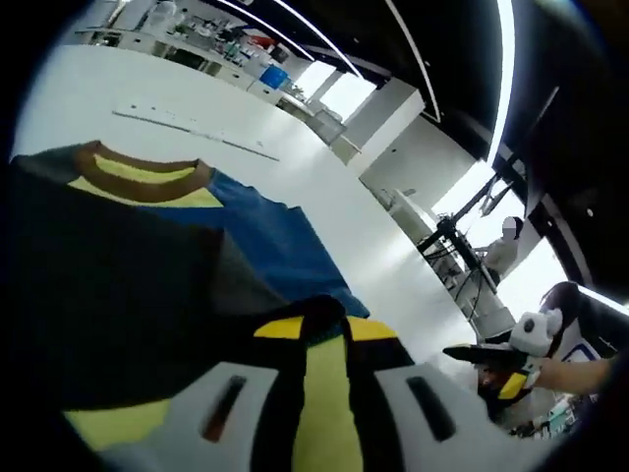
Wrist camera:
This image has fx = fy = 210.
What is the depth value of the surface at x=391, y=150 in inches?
~190in
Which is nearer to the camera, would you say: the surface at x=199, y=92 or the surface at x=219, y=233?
The surface at x=219, y=233
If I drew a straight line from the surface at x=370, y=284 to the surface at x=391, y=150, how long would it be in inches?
~209in
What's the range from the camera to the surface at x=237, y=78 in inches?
~60in
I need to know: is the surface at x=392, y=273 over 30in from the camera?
No
